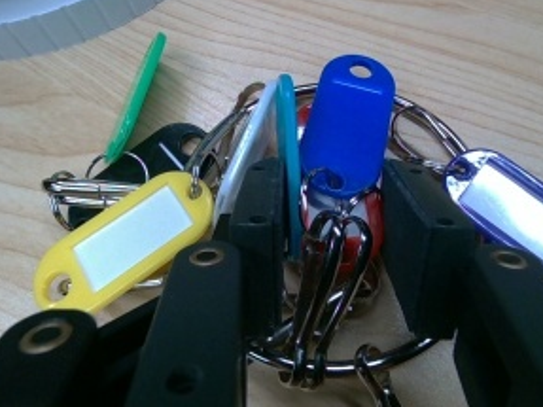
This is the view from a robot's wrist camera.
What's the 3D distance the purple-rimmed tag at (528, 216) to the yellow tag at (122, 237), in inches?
3.9 in
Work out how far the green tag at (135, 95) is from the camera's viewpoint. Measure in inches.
5.1 in
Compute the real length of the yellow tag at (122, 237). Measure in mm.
41 mm
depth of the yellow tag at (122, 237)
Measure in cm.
9.3 cm
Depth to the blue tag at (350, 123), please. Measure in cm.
9.4 cm
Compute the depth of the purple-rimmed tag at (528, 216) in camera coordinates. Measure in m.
0.105 m
